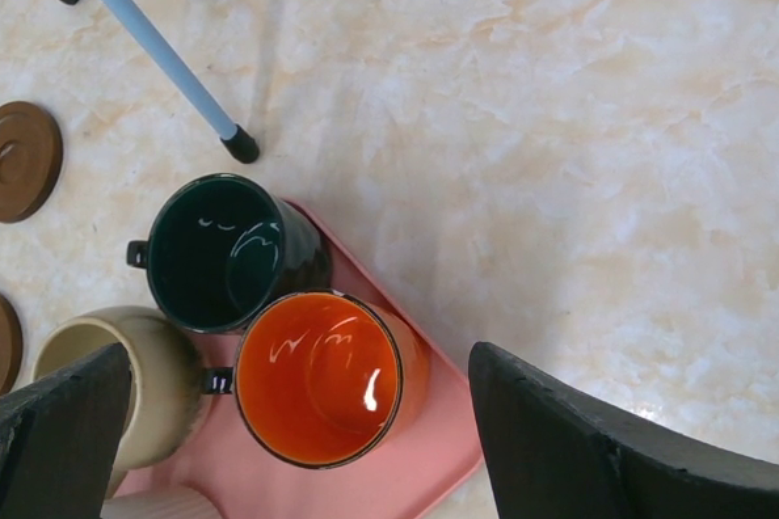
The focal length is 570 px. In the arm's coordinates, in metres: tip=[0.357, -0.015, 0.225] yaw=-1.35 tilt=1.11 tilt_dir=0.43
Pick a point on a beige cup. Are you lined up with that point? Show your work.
Beige cup: pixel (168, 405)
Where the gripper would land, going straight down: (407, 372)
Gap right in the image ≈ -0.138 m
Gap up in the image ≈ -0.017 m
Image right, in the arm's axes = (cos(yaw), sin(yaw)) = (cos(-1.35), sin(-1.35)) = (0.219, -0.976)
Image up, in the arm's axes = (-sin(yaw), cos(yaw)) = (0.976, 0.219)
Move = gap right × image right + gap up × image up = -0.138 × (0.219, -0.976) + (-0.017) × (0.976, 0.219) = (-0.047, 0.131) m
Target = tip + move = (0.357, -0.015) + (-0.047, 0.131) = (0.310, 0.116) m
Length of the move = √((-0.047)² + 0.131²) = 0.139 m
Lined up (within 0.02 m)? 0.139 ≥ 0.02, so no
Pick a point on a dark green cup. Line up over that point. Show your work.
Dark green cup: pixel (234, 250)
Where the gripper would land, going straight down: (407, 372)
Gap right in the image ≈ -0.132 m
Gap up in the image ≈ 0.085 m
Image right, in the arm's axes = (cos(yaw), sin(yaw)) = (cos(-1.35), sin(-1.35)) = (0.219, -0.976)
Image up, in the arm's axes = (-sin(yaw), cos(yaw)) = (0.976, 0.219)
Move = gap right × image right + gap up × image up = -0.132 × (0.219, -0.976) + 0.085 × (0.976, 0.219) = (0.054, 0.147) m
Target = tip + move = (0.357, -0.015) + (0.054, 0.147) = (0.411, 0.132) m
Length of the move = √(0.054² + 0.147²) = 0.157 m
Lined up already (within 0.02 m)? 0.157 ≥ 0.02, so no
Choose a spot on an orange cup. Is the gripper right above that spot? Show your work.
Orange cup: pixel (331, 368)
Where the gripper would land, going straight down: (407, 372)
Gap right in the image ≈ -0.062 m
Gap up in the image ≈ 0.005 m
Image right, in the arm's axes = (cos(yaw), sin(yaw)) = (cos(-1.35), sin(-1.35)) = (0.219, -0.976)
Image up, in the arm's axes = (-sin(yaw), cos(yaw)) = (0.976, 0.219)
Move = gap right × image right + gap up × image up = -0.062 × (0.219, -0.976) + 0.005 × (0.976, 0.219) = (-0.009, 0.062) m
Target = tip + move = (0.357, -0.015) + (-0.009, 0.062) = (0.348, 0.047) m
Length of the move = √((-0.009)² + 0.062²) = 0.063 m
Lined up (within 0.02 m)? 0.063 ≥ 0.02, so no
